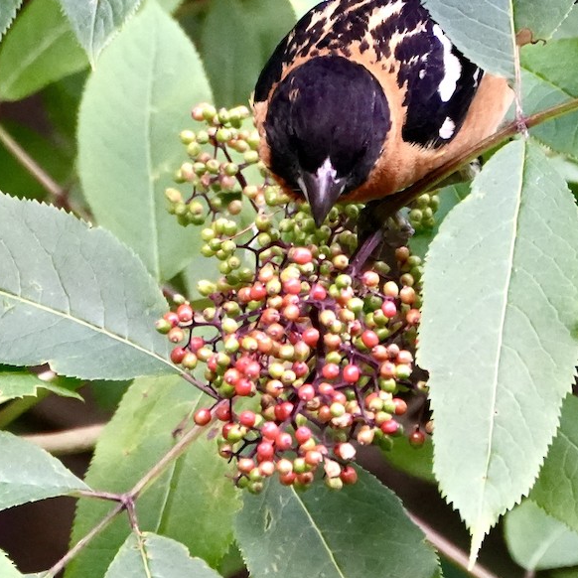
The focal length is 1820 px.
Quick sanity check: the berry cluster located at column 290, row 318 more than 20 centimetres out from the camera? Yes.
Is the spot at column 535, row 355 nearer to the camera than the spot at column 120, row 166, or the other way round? The spot at column 535, row 355 sits closer.
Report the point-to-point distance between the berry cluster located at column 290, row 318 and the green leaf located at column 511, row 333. Approximately 6.5 centimetres.
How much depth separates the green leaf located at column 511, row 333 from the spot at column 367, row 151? by 19.1 centimetres
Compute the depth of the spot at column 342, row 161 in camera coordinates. It's about 63.0 centimetres away.
